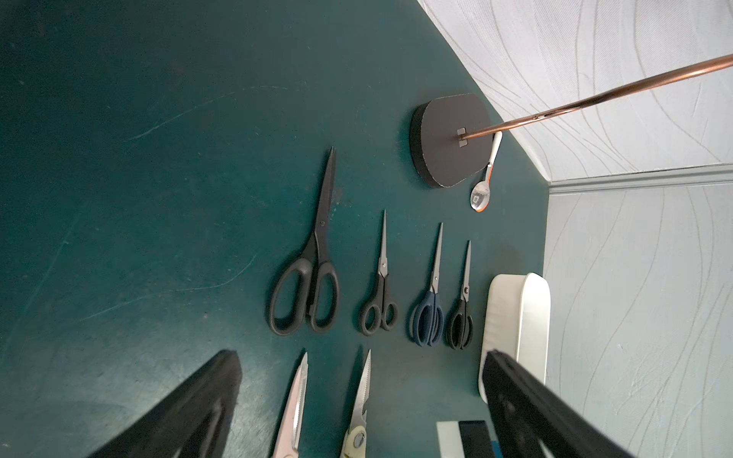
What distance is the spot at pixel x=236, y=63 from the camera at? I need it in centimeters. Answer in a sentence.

The z-distance from the camera to the spot at pixel x=236, y=63 is 21.0 centimeters.

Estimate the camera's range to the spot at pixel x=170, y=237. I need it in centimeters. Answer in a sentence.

In this image, the depth of the spot at pixel x=170, y=237 is roughly 18.1 centimeters.

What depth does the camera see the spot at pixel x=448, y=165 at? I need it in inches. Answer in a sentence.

The distance between the lens and the spot at pixel x=448, y=165 is 14.7 inches.

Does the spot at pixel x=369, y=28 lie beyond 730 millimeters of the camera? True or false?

False

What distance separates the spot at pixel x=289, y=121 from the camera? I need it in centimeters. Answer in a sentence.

Relative to the camera, the spot at pixel x=289, y=121 sits at a depth of 23.9 centimeters.

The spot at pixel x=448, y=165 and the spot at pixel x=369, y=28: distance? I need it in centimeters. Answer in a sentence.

The segment joining the spot at pixel x=448, y=165 and the spot at pixel x=369, y=28 has a length of 19.5 centimeters.

